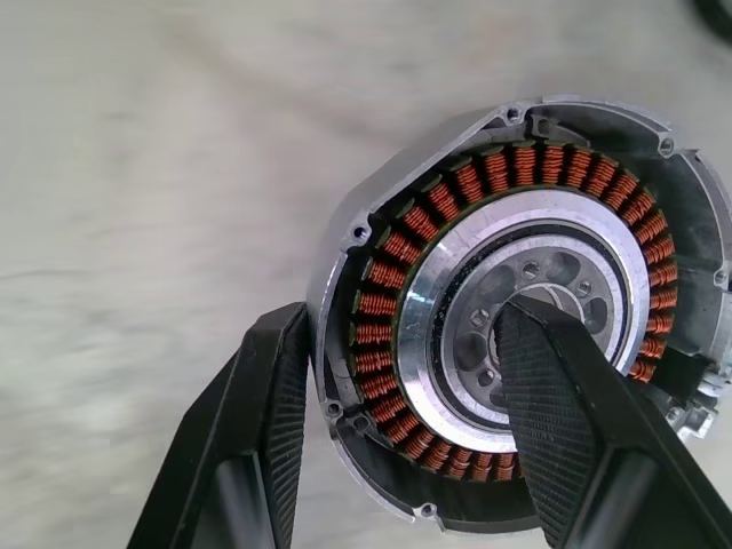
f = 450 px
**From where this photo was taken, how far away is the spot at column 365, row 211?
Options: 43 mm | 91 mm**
91 mm

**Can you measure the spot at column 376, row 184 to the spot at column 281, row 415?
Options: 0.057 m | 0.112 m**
0.057 m

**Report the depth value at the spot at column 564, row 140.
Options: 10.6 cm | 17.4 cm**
10.6 cm

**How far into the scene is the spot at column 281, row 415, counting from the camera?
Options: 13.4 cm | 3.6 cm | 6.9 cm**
6.9 cm

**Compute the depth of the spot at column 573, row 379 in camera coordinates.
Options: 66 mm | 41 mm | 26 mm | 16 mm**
66 mm

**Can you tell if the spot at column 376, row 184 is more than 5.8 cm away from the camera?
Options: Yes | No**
Yes

